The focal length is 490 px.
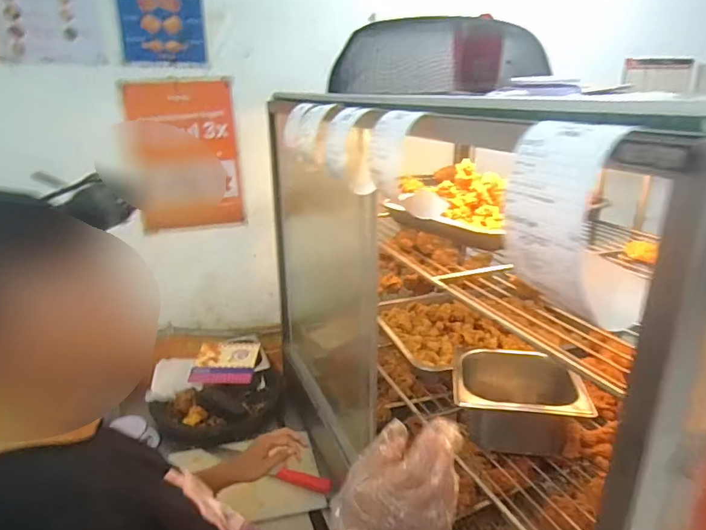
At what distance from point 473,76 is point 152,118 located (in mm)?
816

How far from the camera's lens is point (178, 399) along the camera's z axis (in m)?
1.230

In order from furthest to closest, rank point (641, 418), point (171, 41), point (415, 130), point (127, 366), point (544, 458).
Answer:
point (171, 41) → point (127, 366) → point (544, 458) → point (415, 130) → point (641, 418)

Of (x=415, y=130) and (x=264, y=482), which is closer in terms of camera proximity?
(x=415, y=130)

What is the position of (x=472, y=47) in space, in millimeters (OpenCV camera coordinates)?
(290, -529, 1192)

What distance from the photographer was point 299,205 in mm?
1171

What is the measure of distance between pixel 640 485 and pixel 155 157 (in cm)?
121.6

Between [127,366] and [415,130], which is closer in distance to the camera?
[415,130]

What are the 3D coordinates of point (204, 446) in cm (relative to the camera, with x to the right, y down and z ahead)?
(-36.3, 44.2, 117.1)

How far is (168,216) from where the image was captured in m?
1.280

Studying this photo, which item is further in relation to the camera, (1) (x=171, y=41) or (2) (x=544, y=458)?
(1) (x=171, y=41)

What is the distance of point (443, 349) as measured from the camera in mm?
901

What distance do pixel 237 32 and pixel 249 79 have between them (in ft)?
0.378

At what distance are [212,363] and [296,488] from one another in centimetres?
41.6

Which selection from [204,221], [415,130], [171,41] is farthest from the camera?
[204,221]

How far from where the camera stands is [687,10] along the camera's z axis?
178.1 centimetres

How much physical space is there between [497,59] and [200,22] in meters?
0.734

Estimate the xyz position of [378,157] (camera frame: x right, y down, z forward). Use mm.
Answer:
(29, -123, 561)

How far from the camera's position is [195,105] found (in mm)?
1264

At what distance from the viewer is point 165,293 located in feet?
4.403

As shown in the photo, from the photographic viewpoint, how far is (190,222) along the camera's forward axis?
131.9 centimetres

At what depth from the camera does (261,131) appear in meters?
1.322

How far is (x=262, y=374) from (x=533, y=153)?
1130 millimetres
